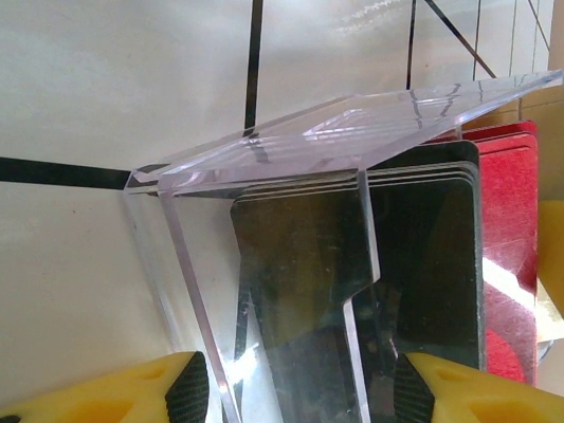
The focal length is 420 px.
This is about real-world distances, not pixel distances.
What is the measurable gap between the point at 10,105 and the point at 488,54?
30.5 centimetres

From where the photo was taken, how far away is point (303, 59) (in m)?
0.130

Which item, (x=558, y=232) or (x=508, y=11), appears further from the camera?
(x=508, y=11)

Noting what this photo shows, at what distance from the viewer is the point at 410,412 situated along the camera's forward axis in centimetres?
8.1

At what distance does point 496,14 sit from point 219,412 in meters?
0.324

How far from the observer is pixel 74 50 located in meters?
0.078

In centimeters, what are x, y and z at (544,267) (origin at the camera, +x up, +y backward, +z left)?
(-1.6, -11.9, -7.7)

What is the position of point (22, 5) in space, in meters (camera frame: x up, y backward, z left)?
(0.035, -0.072, 0.043)

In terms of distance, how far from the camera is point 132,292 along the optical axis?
0.296 ft

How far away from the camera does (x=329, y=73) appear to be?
14.2 cm

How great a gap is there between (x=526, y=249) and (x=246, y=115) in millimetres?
90

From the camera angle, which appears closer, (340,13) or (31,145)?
(31,145)

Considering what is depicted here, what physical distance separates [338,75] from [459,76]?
0.444 ft

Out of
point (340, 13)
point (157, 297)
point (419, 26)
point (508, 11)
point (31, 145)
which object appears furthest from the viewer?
point (508, 11)

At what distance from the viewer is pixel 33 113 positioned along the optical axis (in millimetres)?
74

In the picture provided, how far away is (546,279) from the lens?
4.59 inches

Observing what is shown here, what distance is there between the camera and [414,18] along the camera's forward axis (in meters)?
0.191

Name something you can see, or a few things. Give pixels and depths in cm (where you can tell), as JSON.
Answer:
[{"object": "red credit cards", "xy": [508, 227], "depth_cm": 11.9}, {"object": "black credit cards", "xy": [307, 280]}]
